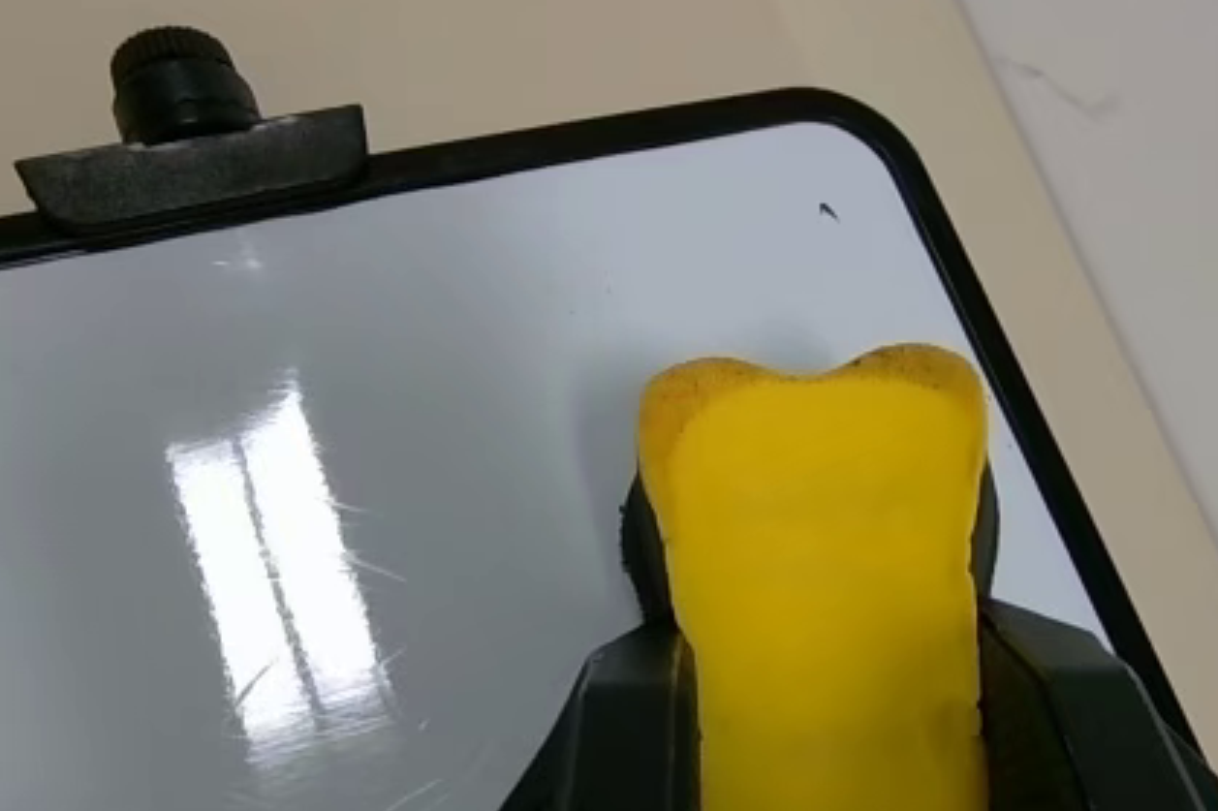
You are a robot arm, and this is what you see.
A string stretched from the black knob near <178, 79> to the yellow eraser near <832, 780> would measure 8.5 centimeters.
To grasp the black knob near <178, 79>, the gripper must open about 1.1 centimeters.
